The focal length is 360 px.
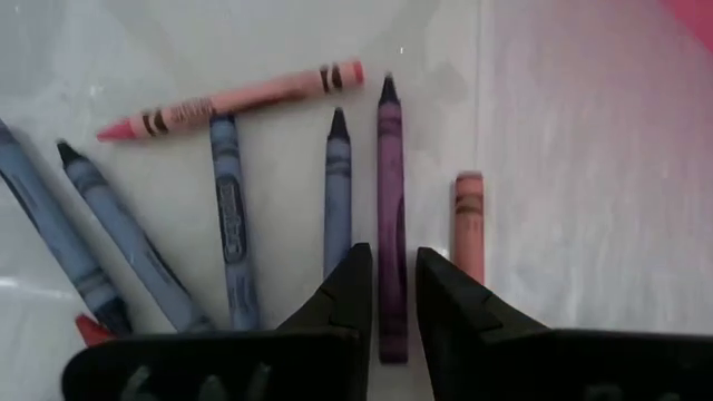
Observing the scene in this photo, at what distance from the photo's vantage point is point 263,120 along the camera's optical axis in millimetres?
124

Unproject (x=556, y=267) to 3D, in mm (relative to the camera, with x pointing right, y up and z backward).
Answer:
(60, -20, -107)

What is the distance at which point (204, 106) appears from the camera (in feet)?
0.375

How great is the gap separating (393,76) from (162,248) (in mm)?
95

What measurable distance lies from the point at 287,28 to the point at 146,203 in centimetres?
8.0

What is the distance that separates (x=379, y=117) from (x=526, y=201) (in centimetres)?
5.3

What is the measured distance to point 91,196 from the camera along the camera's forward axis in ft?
0.362

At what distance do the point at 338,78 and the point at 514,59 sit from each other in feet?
0.203

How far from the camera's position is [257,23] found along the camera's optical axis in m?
0.135

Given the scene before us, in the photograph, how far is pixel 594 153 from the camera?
11.5 cm

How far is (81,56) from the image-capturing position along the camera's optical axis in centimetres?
13.4

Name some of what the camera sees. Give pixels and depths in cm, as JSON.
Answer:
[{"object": "purple crayon", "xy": [389, 167], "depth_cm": 11.0}, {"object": "blue crayon", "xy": [338, 191], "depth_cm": 11.0}]

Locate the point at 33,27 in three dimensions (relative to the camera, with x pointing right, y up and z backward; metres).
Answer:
(-0.125, 0.067, -0.137)

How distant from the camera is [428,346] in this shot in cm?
8.5

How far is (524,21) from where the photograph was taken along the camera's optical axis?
128 mm
